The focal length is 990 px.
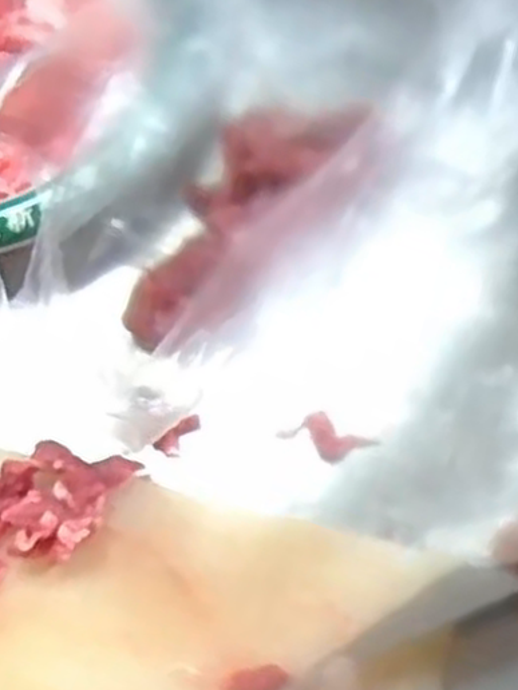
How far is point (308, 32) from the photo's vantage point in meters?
0.562

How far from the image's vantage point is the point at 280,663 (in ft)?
1.378

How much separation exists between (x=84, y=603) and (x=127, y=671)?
0.117ft

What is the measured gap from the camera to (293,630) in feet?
1.399

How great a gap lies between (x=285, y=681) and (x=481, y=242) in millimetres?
234

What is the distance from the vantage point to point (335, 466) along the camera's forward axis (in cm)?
46.5

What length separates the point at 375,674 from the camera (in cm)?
40.4

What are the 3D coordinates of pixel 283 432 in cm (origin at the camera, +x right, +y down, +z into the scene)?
(1.2, 4.2, 47.3)

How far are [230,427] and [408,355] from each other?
9.3 centimetres

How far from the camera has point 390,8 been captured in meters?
0.536

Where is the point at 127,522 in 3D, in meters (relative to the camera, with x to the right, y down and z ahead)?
(-0.059, 0.081, 0.456)

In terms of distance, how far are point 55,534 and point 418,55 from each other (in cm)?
32.2

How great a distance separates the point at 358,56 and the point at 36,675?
366mm

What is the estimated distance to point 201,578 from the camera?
17.49 inches

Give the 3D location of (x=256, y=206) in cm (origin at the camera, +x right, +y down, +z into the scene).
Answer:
(-0.1, -7.0, 50.0)

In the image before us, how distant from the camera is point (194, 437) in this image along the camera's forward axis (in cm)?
48.0

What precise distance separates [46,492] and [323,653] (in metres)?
0.143

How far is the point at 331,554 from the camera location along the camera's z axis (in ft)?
1.444
